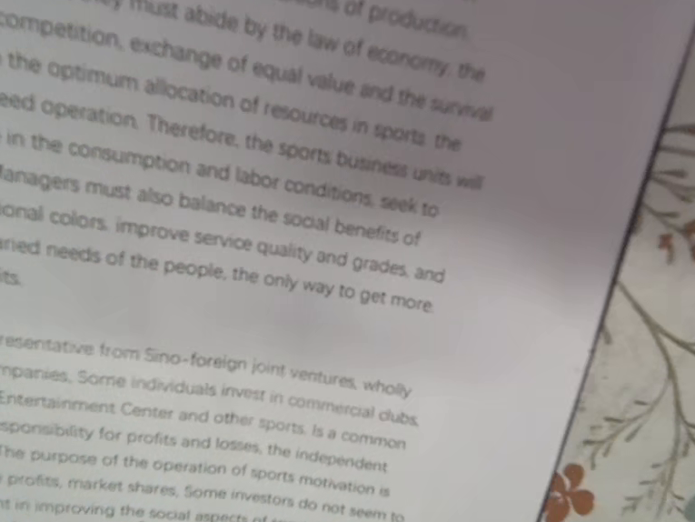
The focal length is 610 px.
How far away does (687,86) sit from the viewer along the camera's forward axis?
0.122 metres

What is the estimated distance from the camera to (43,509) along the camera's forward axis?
141mm

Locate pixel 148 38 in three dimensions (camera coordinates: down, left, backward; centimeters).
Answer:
(-3.7, 3.5, -11.2)

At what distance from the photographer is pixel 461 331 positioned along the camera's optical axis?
13.4 cm

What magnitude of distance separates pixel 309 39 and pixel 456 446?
9.1 cm

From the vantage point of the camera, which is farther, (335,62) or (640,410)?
(640,410)

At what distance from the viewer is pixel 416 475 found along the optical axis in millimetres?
145

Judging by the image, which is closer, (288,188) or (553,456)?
(288,188)

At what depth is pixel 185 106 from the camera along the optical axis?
11.7 centimetres

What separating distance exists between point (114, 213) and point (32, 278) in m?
0.021

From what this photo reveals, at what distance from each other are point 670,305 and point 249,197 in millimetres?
99

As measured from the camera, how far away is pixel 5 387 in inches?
5.17

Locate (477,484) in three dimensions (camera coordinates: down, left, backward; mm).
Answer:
(52, -33, -148)

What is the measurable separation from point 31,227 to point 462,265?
0.086 meters

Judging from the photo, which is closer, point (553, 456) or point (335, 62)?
point (335, 62)

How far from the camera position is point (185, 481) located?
0.467 ft

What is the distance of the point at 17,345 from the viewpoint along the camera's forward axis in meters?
0.128

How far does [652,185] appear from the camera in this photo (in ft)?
0.421

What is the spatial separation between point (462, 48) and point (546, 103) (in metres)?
0.020

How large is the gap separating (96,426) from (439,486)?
3.14 inches

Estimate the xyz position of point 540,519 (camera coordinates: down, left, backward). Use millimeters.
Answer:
(63, -51, -154)
